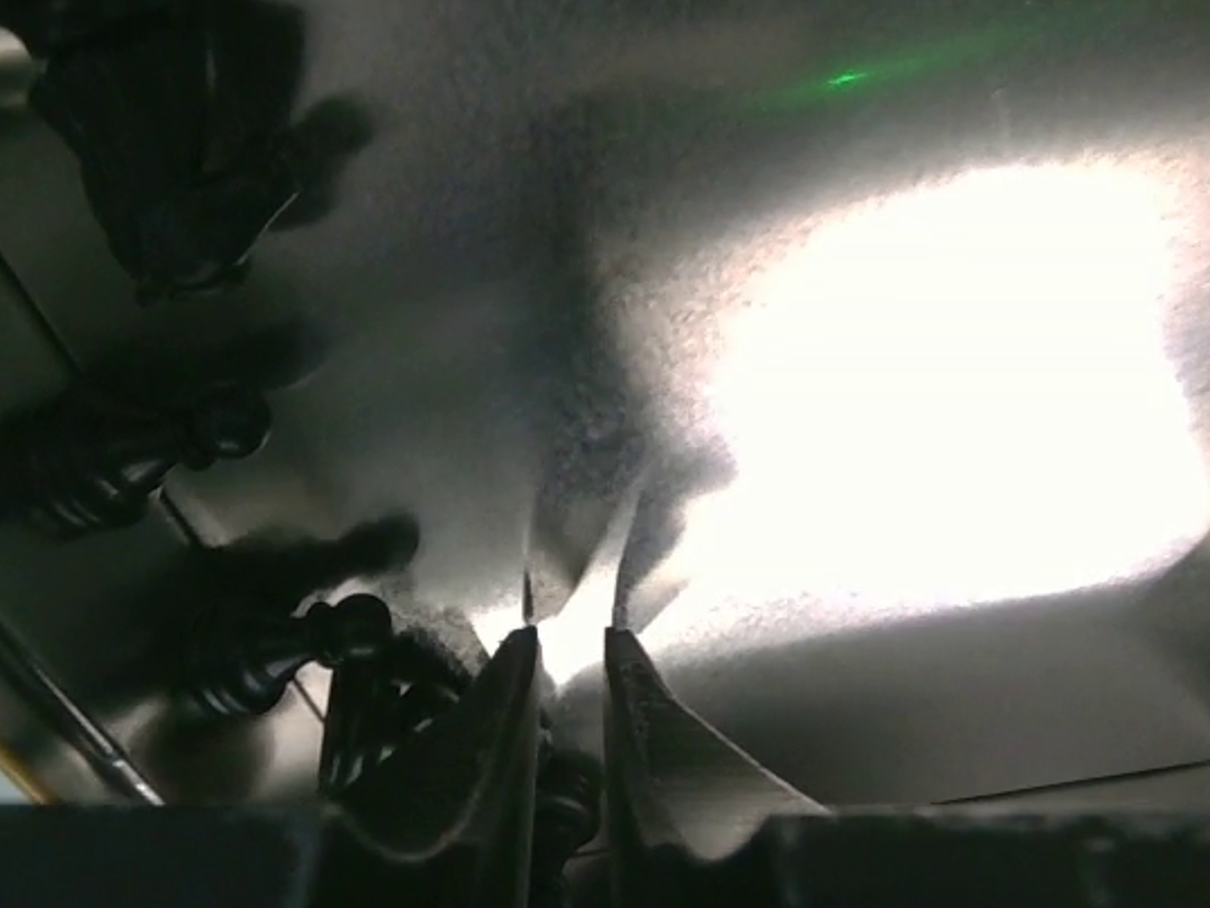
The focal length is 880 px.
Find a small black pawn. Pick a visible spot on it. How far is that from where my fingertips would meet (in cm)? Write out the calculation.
Where the fingertips would meet: pixel (567, 628), depth ≈ 14.9 cm
Small black pawn: pixel (100, 455), depth ≈ 12.1 cm
Ahead = object depth - fingertip depth = 12.1 - 14.9 = -2.8 cm
Right of the fingertips ≈ -6.5 cm
Down from the fingertips ≈ -2.7 cm
Straight-line distance = √(ahead² + right² + down²) = √((-2.8)² + (-6.5)² + (-2.7)²) = 7.6 cm
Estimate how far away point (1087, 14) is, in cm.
10.0
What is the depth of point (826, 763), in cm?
17.3
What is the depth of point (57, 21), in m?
0.087
